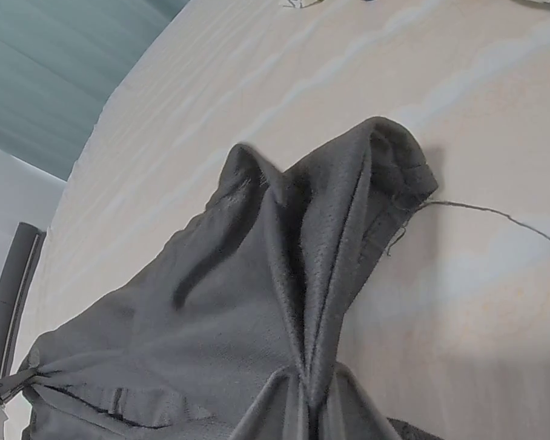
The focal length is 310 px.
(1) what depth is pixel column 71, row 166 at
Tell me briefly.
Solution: Looks like 2.17 meters.
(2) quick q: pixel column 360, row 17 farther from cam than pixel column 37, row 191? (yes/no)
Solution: No
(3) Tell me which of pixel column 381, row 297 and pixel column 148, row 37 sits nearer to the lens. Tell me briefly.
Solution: It's pixel column 381, row 297.
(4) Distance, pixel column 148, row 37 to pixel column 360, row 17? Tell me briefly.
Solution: Estimated: 1.59 meters.
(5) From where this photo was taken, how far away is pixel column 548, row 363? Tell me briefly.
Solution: Approximately 0.07 meters.
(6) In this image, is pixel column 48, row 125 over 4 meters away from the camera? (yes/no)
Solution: No
